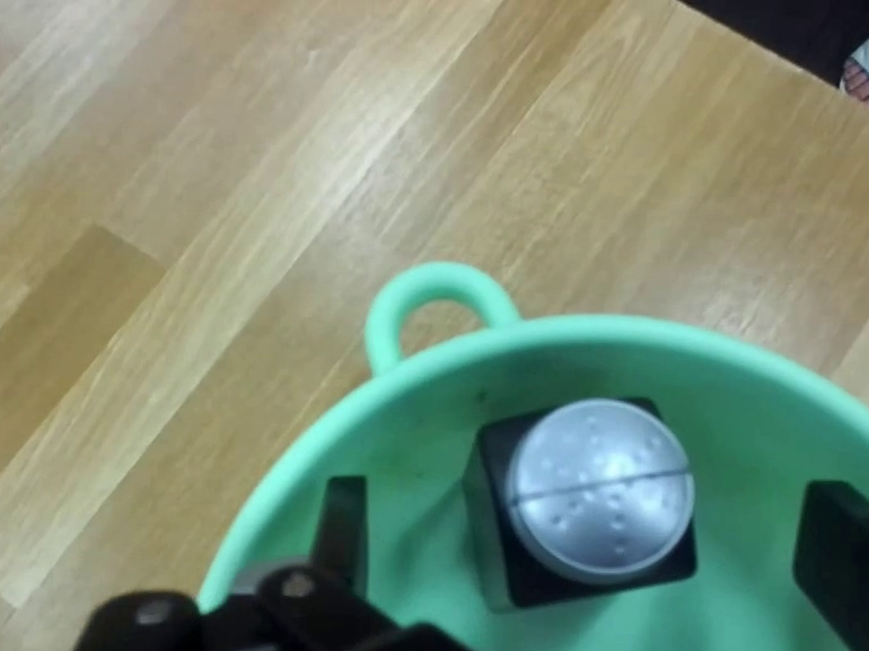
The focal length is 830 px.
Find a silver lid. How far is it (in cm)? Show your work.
Pixel: (597, 486)
Edge pixels: (540, 420), (658, 561)
Apparent span = √((658 - 540)² + (561 - 420)²) = 184 px
Actual span ≈ 3.3 cm
Depth = focal length · actual span / apparent span = 830 · 3.3 / 184 = 14.9 cm
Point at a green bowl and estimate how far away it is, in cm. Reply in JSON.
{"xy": [712, 633], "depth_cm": 19.6}
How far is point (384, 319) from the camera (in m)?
0.173
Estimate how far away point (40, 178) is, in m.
0.235
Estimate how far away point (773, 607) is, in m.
0.191
